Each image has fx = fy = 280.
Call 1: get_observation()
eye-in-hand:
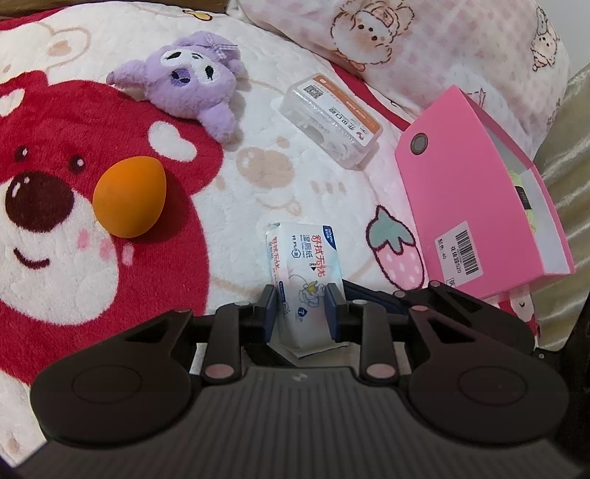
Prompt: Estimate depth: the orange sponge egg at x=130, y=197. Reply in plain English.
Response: 11.7 centimetres or so.

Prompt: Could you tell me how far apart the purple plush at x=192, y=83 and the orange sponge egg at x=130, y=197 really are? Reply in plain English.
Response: Around 9.8 centimetres.

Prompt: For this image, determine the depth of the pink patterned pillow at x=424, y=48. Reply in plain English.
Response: The pink patterned pillow at x=424, y=48 sits about 29.6 centimetres away.

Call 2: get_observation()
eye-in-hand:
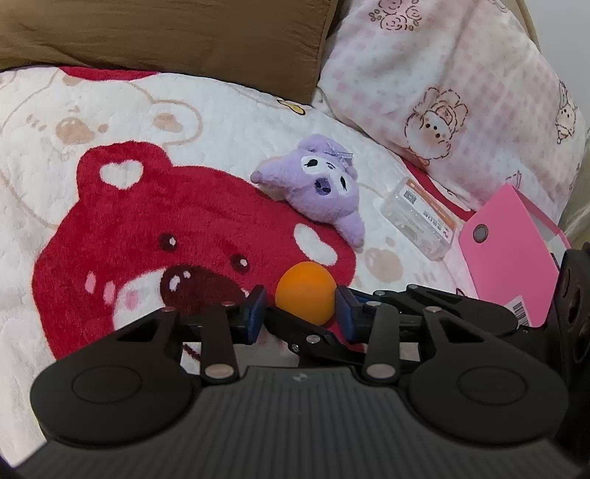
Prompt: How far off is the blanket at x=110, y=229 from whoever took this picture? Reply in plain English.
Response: Approximately 14.9 centimetres.

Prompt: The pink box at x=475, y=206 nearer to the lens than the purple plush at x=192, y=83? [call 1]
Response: No

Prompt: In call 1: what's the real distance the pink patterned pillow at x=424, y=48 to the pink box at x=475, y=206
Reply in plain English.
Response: ~25.6 centimetres

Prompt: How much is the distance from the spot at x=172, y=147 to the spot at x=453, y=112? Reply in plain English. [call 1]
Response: About 25.0 centimetres apart.

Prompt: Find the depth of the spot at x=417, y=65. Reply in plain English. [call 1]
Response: About 31.2 centimetres from the camera.

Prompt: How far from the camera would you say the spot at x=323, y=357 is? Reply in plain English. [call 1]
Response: 15.2 centimetres.

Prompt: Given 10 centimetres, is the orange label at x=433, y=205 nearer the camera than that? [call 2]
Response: No

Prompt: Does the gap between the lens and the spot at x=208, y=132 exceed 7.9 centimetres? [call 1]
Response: Yes

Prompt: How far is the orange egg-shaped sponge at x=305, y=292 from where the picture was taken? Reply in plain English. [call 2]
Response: About 15.6 centimetres.

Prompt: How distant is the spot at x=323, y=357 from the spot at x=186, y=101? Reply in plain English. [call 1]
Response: 19.1 centimetres or so.

